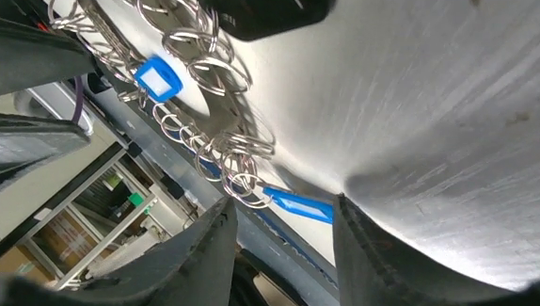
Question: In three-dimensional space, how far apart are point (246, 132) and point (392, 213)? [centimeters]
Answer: 6.9

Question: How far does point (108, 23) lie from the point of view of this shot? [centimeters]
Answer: 18.6

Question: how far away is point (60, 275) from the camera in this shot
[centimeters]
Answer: 258.4

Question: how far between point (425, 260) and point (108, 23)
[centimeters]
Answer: 16.8

